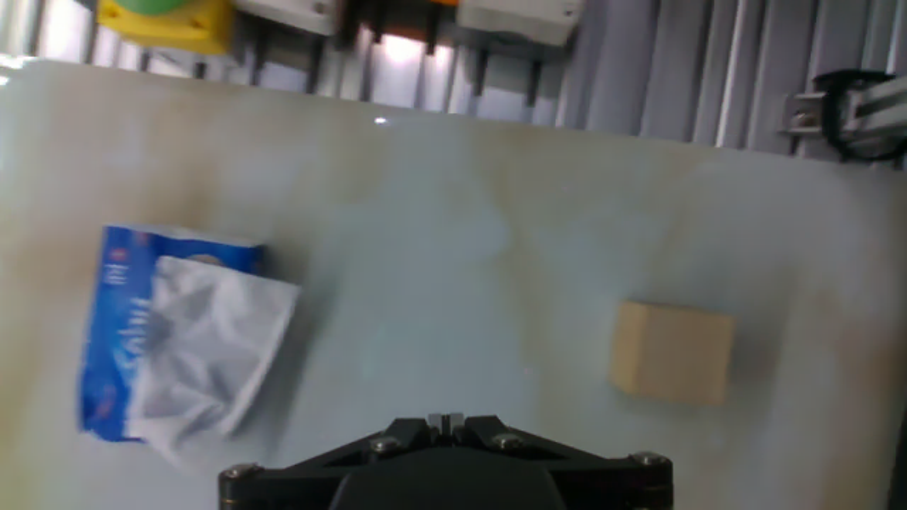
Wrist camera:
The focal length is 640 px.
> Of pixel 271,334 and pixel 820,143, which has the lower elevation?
It's pixel 820,143.
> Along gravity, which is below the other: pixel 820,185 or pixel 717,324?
Pixel 820,185 is lower.
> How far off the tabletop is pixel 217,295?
It's 0.041 m up.
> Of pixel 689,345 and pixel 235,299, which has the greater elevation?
It's pixel 689,345.
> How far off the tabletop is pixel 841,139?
It's 0.022 m up.
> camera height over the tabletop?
The camera is at 0.467 m.
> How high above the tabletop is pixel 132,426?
Its height is 0.053 m.
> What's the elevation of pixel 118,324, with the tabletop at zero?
Its height is 0.050 m.
